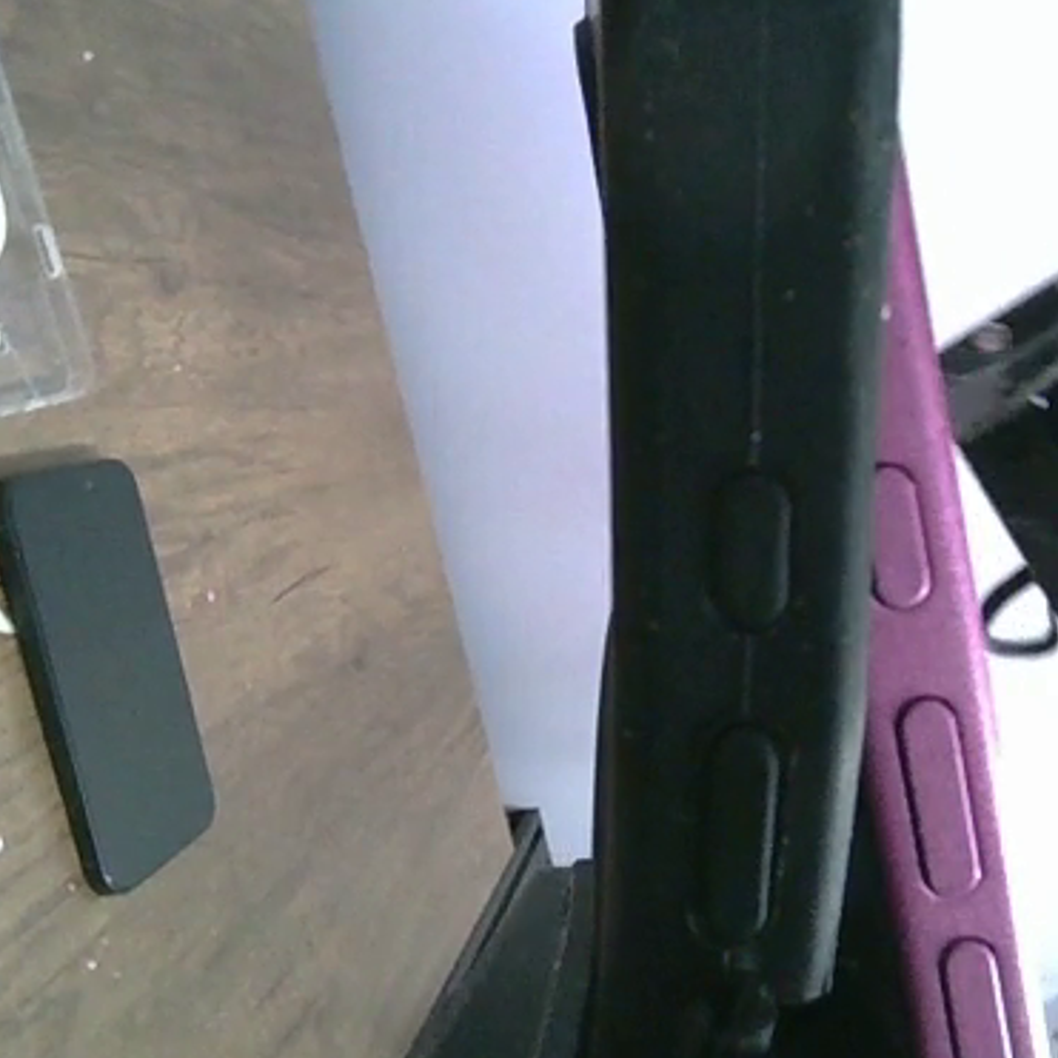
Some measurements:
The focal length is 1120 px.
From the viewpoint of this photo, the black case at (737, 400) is 5.1 cm away.
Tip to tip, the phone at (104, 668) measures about 14.8 cm.
